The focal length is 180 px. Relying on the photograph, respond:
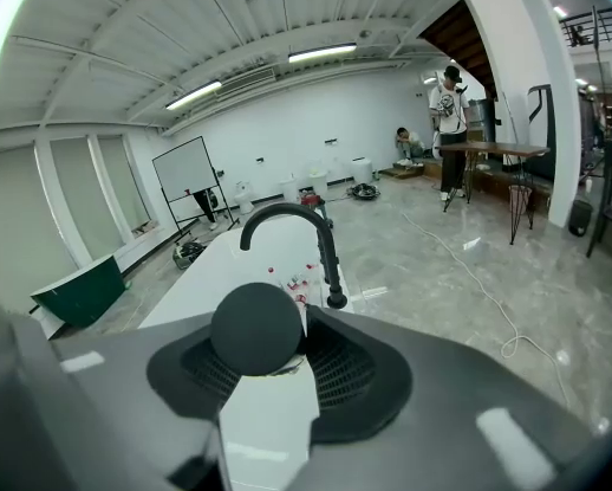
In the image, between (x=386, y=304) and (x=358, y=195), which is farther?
(x=358, y=195)

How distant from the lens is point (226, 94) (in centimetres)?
270.4

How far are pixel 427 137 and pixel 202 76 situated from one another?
5297 millimetres

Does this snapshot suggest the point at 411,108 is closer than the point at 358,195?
No

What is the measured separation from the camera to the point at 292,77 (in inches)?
110.15

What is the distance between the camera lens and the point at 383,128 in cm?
370.6

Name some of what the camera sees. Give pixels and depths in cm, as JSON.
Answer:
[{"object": "curved black faucet", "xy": [329, 254], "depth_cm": 41.1}]

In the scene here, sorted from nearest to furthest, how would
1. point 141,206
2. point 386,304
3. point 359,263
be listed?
1. point 386,304
2. point 359,263
3. point 141,206

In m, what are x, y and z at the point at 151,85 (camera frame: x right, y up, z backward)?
(-2.571, 2.642, -1.616)

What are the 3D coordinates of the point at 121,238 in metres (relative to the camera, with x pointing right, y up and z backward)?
(-3.422, 0.003, -2.341)

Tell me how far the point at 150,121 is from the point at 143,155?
2.803 feet

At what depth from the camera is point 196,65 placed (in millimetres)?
1700

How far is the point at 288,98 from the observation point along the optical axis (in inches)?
130.78

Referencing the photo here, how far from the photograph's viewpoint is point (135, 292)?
1.789 m

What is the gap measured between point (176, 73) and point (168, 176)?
189.5 cm

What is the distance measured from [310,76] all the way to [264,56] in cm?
114.4

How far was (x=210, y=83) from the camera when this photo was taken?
6.664ft

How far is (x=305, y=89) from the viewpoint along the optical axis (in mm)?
3228
